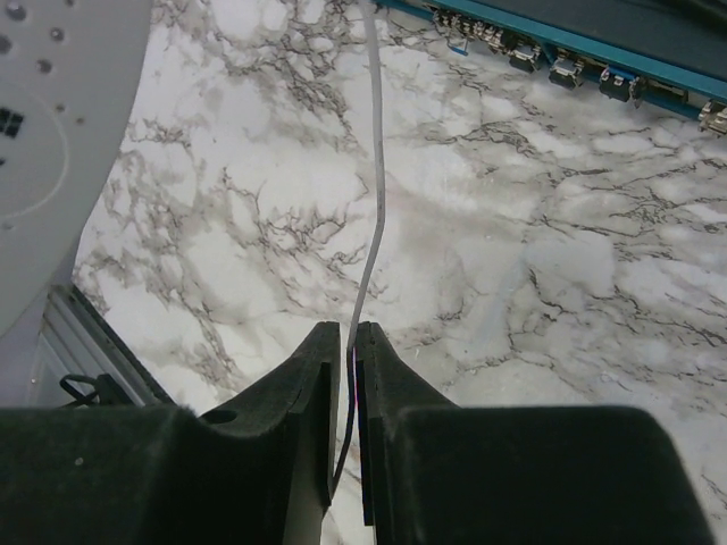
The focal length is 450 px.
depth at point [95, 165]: 68 mm
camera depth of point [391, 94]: 287 mm
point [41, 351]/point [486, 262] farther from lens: Point [41, 351]
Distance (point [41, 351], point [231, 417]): 695 mm
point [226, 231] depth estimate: 381 mm
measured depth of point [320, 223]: 318 mm
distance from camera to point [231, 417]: 73 mm
